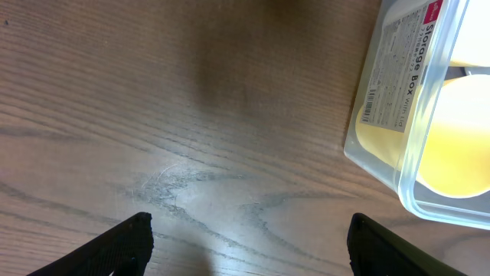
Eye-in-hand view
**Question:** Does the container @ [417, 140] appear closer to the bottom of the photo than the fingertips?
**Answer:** No.

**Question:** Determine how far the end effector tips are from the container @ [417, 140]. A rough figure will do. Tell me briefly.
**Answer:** Roughly 0.11m.

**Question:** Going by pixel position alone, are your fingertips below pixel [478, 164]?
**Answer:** Yes.

